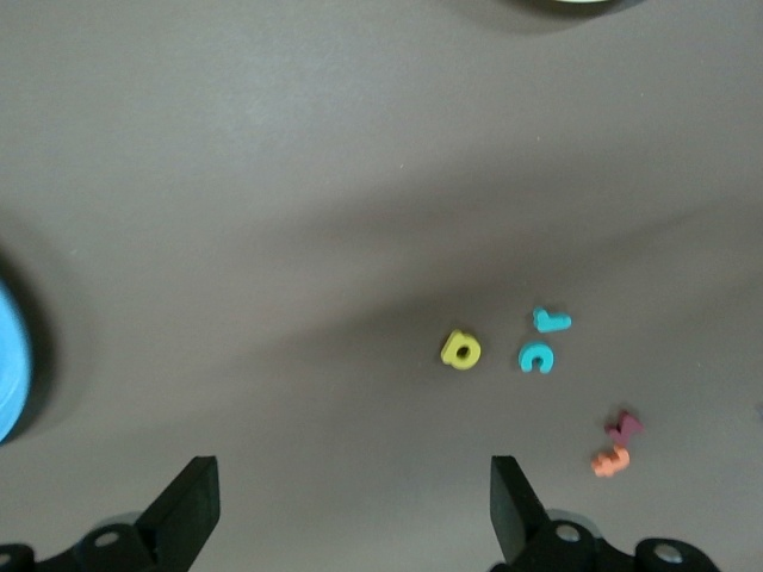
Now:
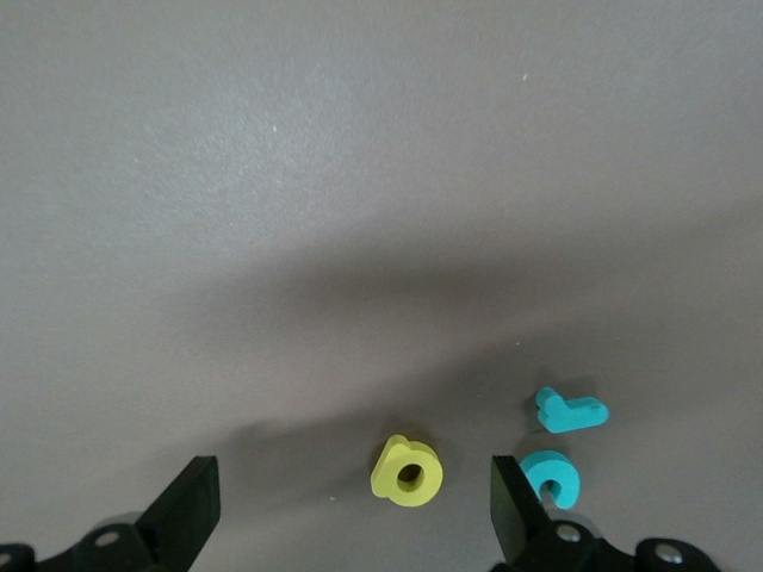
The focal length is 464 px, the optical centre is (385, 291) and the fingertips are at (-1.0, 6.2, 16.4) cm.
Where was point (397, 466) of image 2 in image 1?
[456, 347]
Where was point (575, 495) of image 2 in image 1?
[550, 364]
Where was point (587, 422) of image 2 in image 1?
[560, 326]
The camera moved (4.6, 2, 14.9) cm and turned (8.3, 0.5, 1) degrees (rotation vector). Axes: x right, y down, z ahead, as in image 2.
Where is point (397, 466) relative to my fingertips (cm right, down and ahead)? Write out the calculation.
Same point in image 1: (456, 347)
Lens distortion: small
Corrected for the turn = (456, 347) rotated by (-8.3, -0.5, -1) degrees = (455, 416)
Shift in x = 455 - 397 = 58 px
Pixels from centre = 455 - 385 = 70 px
Depth = (focal length * move right - pixels from centre * move ahead) / shift = (464 * 4.6 - 70 * 14.9) / 58 = (2134.4 - 1043) / 58 = 1091.4 / 58 = 18.8 cm
Right of the camera = (x - centre x) * depth / focal length = (397 - 385) * 18.8 / 464 = 0.5 cm
Down from the camera = (y - centre y) * depth / focal length = (466 - 291) * 18.8 / 464 = 7.1 cm
Offset = (right, down, depth) - fingertips = (0.5, 7.1, 18.8) - (-1.0, 6.2, 16.4) = (1.5, 0.9, 2.4) cm
Between the fingers? no
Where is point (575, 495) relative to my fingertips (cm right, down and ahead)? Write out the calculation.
Same point in image 1: (550, 364)
Lens distortion: small
Corrected for the turn = (550, 364) rotated by (-8.3, -0.5, -1) degrees = (553, 432)
Shift in y = 432 - 495 = -63 px
Pixels from centre = 432 - 291 = 141 px
Depth = (focal length * move down - pixels from centre * move ahead) / shift = (464 * 2 - 141 * 14.9) / (-63) = (928 - 2100.9) / (-63) = -1172.9 / (-63) = 18.6 cm
Right of the camera = (x - centre x) * depth / focal length = (575 - 385) * 18.6 / 464 = 7.6 cm
Down from the camera = (y - centre y) * depth / focal length = (495 - 291) * 18.6 / 464 = 8.2 cm
Offset = (right, down, depth) - fingertips = (7.6, 8.2, 18.6) - (-1.0, 6.2, 16.4) = (8.6, 2.0, 2.2) cm
Between the fingers? no
